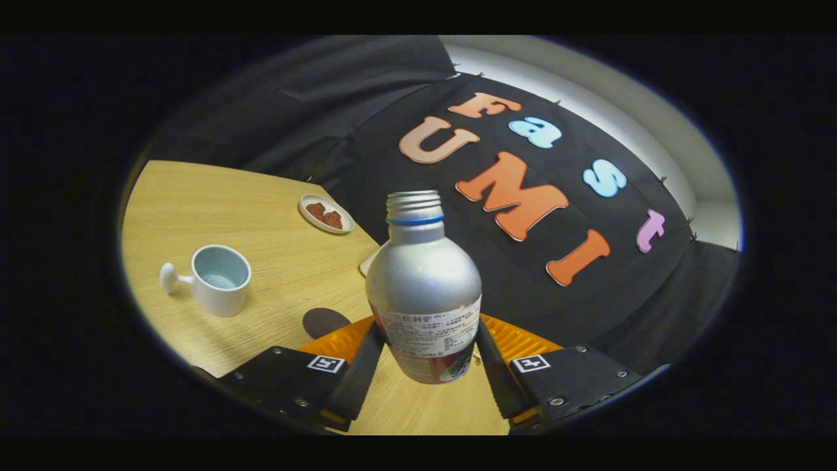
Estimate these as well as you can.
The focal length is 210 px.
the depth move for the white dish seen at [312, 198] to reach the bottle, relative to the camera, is closer
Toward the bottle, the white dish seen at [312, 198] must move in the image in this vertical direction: down.
